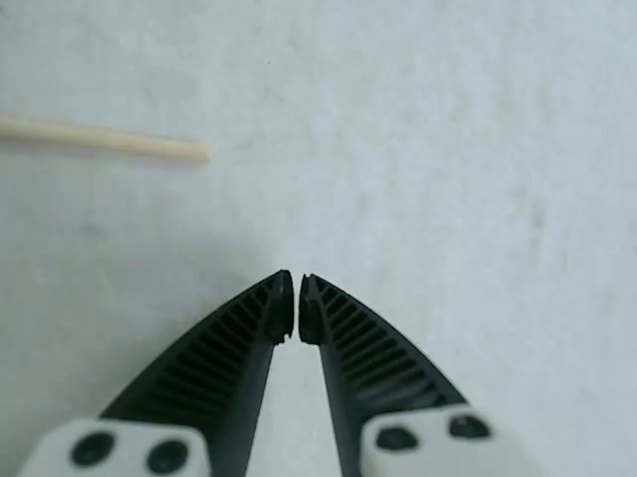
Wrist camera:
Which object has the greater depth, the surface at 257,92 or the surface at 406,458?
The surface at 257,92
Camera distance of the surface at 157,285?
15.4 centimetres
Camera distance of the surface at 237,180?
16.1 centimetres
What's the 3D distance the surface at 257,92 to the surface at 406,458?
13.0 centimetres
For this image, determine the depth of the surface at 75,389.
14.7 centimetres
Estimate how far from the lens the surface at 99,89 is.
14.8 centimetres
